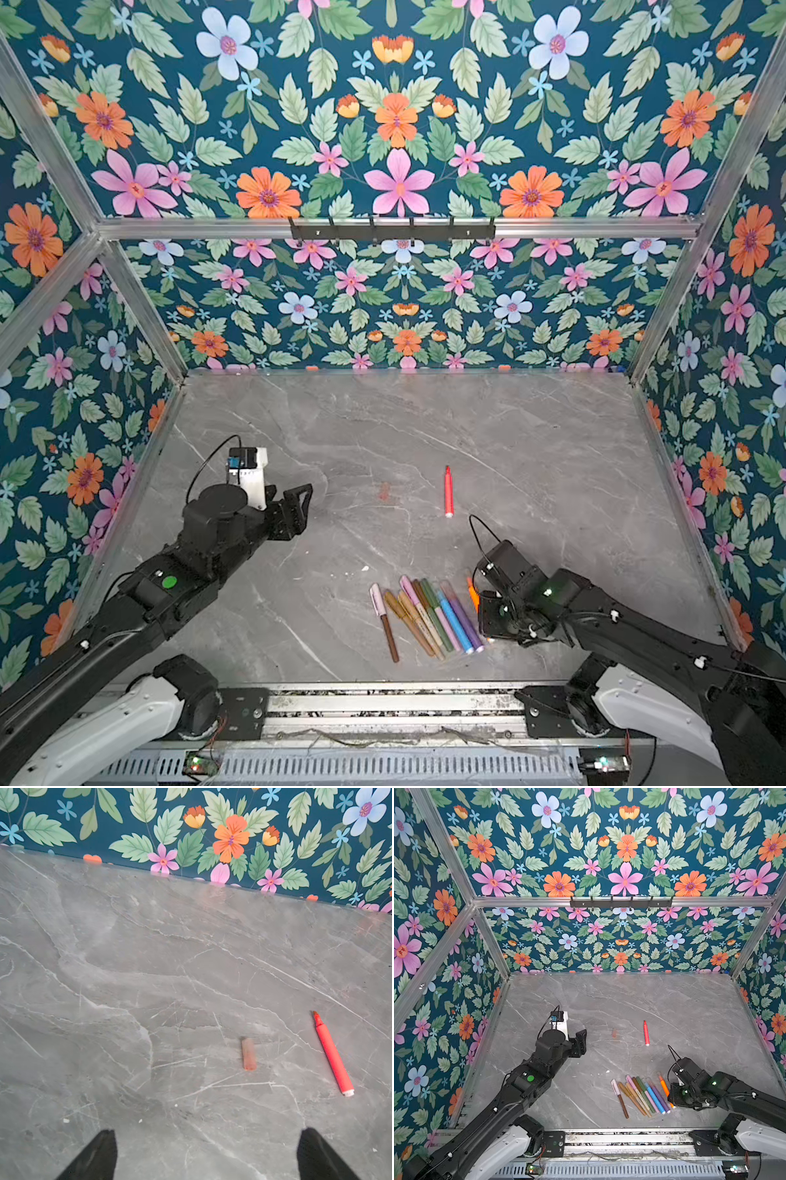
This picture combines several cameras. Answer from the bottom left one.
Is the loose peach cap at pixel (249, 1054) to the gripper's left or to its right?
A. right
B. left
A. right
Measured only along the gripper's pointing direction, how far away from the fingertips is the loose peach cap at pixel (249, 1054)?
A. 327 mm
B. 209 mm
B. 209 mm
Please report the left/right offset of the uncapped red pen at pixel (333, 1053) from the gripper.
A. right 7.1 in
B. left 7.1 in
A. right 7.1 in
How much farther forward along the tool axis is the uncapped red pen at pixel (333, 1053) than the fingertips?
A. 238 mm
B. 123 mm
A. 238 mm
